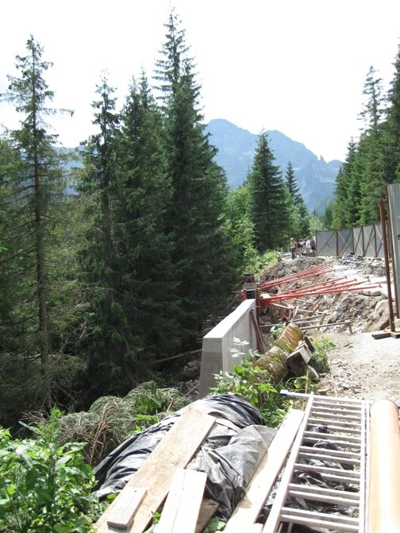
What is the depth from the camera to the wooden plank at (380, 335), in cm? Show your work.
Edge pixels: (371, 337), (390, 333)
Actual span across the view ≈ 33.7 cm
Span in the image = sqrt((390 - 371)^2 + (337 - 333)^2) = 19 px
Focal length ≈ 410 px
Depth = focal length * actual span / span in the image = 410 * 33.7 / 19 = 727.2 cm
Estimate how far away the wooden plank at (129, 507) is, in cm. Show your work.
Edge pixels: (139, 488), (115, 532)
Actual span across the view ≈ 31.9 cm
Span in the image = sqrt((139 - 115)^2 + (532 - 488)^2) = 50 px
Depth = focal length * actual span / span in the image = 410 * 31.9 / 50 = 261.6 cm
